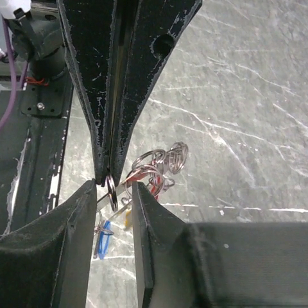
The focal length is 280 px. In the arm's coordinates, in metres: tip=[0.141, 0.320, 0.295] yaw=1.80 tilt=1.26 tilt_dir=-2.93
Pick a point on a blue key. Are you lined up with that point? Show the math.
Blue key: pixel (104, 237)
Where the gripper would land if lowered vertically: (114, 187)
Offset right in the picture ≈ -0.020 m
Offset up in the picture ≈ 0.003 m
Picture right, in the arm's axes = (cos(yaw), sin(yaw)) = (cos(1.80), sin(1.80)) = (-0.227, 0.974)
Picture up, in the arm's axes = (-sin(yaw), cos(yaw)) = (-0.974, -0.227)
Move = offset right × picture right + offset up × picture up = -0.020 × (-0.227, 0.974) + 0.003 × (-0.974, -0.227) = (0.002, -0.020) m
Goal = tip + move = (0.141, 0.320) + (0.002, -0.020) = (0.143, 0.300) m
Length of the move = √(0.002² + (-0.020)²) = 0.02010 m
Lined up (within 0.02 m)? 0.02010 ≥ 0.02, so no
